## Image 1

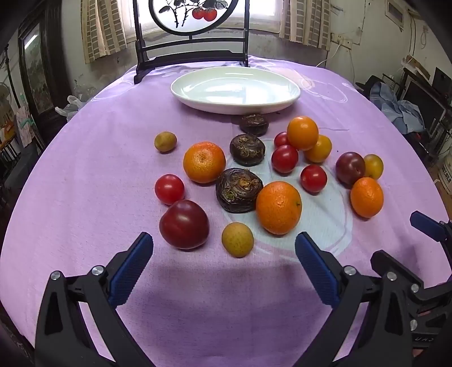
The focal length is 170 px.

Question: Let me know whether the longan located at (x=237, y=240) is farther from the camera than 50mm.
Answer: yes

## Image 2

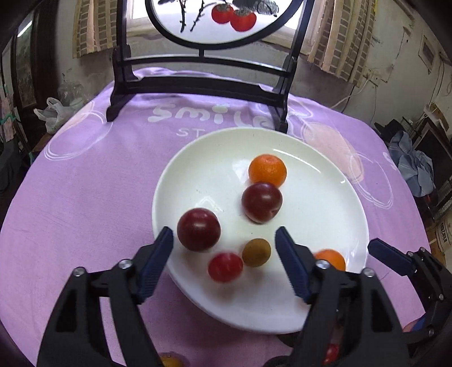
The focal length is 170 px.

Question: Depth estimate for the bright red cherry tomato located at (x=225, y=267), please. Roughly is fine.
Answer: about 124mm

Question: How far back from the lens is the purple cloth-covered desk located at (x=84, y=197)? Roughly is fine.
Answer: about 167mm

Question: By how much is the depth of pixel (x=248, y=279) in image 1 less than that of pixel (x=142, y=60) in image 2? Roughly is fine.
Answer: 127mm

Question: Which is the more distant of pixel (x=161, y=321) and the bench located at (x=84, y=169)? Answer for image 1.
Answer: the bench located at (x=84, y=169)

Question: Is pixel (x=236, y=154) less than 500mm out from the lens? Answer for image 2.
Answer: yes

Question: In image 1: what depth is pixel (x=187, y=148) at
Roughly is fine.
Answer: about 217mm

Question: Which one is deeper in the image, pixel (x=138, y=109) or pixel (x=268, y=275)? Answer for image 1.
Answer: pixel (x=138, y=109)

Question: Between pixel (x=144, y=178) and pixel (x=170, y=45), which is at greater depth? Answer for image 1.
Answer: pixel (x=170, y=45)

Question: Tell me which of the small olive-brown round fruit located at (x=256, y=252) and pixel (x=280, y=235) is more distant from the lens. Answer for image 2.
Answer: the small olive-brown round fruit located at (x=256, y=252)

